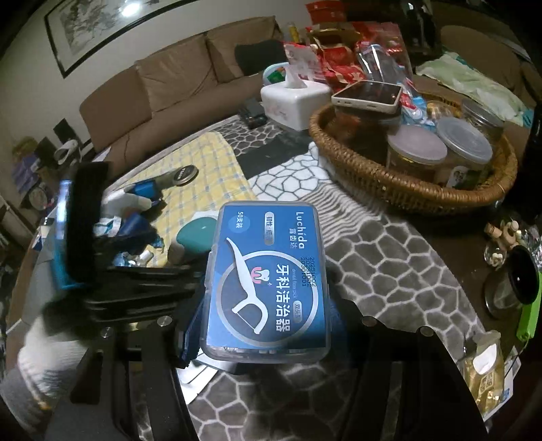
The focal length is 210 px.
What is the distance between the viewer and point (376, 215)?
0.227 m

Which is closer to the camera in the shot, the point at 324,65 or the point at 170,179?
the point at 324,65

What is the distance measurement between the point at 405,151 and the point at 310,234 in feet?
0.535

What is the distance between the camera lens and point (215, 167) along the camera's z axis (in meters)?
0.391

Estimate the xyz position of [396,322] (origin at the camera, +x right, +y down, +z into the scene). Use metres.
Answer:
(0.120, 0.090, 0.150)

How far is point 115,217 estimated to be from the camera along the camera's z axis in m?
0.306

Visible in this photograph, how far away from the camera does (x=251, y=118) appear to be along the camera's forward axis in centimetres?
49.2

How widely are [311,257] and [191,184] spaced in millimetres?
342

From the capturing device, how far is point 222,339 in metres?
0.084

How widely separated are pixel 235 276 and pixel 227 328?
2.7 cm

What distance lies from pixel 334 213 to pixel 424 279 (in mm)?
136

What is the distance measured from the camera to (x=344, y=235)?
0.740 feet

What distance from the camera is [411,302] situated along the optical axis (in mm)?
156

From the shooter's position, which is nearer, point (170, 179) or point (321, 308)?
point (321, 308)

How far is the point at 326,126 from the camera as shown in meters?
0.313

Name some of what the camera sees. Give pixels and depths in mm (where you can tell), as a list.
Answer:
- wicker basket (406, 183): 164 mm
- clear dental floss pick box (267, 282)

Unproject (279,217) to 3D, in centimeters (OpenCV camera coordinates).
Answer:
(0.8, -0.4, 12.3)

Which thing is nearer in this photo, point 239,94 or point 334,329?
point 334,329
